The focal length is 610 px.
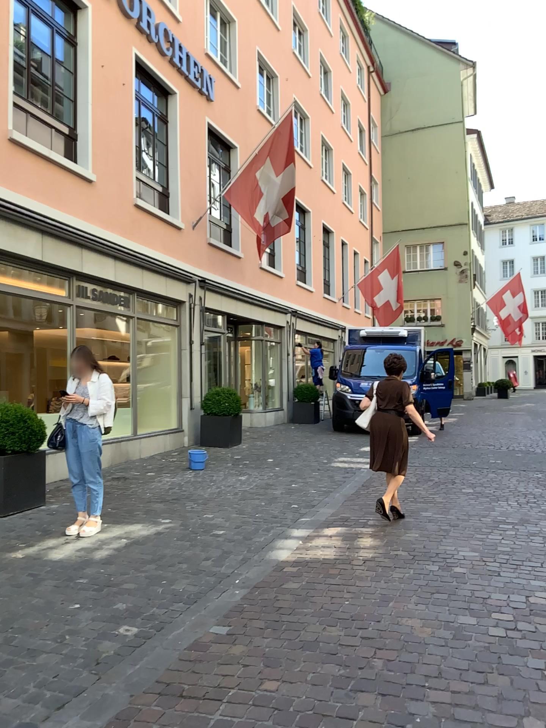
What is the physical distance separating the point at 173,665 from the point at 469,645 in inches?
56.8

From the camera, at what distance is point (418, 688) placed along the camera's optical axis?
2.60 metres

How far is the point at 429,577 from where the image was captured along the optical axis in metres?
3.94

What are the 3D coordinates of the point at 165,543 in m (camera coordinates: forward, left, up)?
(4.89, 0.88, -1.46)

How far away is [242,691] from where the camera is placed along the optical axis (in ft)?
8.59

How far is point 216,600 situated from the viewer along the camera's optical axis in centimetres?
370

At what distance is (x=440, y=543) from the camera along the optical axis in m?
4.68

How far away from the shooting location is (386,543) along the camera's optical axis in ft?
15.5

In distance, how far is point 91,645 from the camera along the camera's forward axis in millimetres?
3102

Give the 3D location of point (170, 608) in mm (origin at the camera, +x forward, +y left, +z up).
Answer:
(3582, 612, -1458)

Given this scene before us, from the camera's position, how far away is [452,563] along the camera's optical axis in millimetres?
4219

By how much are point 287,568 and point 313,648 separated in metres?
1.22

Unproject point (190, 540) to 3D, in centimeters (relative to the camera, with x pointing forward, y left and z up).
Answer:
(497, 69, -146)

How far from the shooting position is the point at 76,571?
420 centimetres
